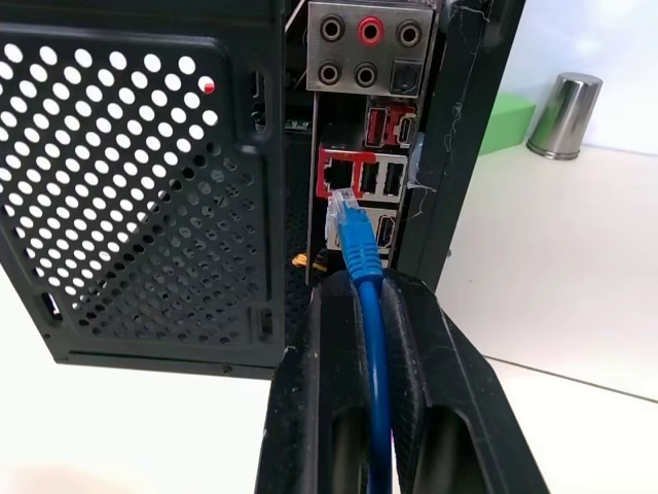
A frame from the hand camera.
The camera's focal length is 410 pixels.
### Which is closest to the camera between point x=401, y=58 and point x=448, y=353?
point x=448, y=353

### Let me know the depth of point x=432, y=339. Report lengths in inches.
2.6 in

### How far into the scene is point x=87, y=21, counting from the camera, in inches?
4.8 in

